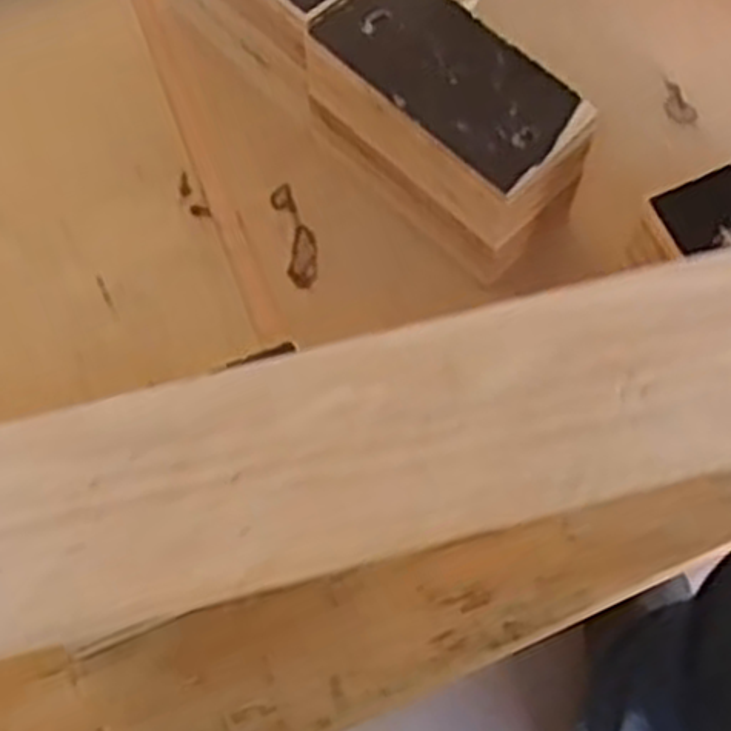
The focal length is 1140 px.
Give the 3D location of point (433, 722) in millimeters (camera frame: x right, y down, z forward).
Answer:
(58, 304, 998)

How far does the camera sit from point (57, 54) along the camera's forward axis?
0.583 metres

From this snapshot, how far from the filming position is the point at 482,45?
48.1 cm

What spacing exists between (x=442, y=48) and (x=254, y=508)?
252mm

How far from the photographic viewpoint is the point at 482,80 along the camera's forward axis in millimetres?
476

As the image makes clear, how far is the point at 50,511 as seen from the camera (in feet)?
0.998

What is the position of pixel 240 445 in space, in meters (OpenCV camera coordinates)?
(-0.034, 0.022, 0.315)

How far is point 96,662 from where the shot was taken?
443 millimetres

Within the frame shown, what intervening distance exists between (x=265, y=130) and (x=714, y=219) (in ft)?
0.759

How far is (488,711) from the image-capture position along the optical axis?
1001 millimetres

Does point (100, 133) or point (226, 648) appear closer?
point (226, 648)

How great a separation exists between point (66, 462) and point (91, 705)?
0.543 ft

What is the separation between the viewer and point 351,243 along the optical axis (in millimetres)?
539

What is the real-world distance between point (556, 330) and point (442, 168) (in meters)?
0.168

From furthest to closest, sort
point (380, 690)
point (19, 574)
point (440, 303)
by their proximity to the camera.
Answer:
1. point (440, 303)
2. point (380, 690)
3. point (19, 574)

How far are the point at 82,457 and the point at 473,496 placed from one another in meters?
0.107

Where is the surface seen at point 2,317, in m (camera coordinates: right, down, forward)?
(-0.167, -0.022, 0.524)

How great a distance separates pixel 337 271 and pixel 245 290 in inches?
1.73

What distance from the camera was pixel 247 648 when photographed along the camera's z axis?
44.5 cm

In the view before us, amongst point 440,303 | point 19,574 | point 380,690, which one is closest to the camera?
point 19,574

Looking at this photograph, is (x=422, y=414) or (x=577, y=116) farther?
(x=577, y=116)

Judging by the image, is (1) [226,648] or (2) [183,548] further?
(1) [226,648]

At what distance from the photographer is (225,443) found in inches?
12.37
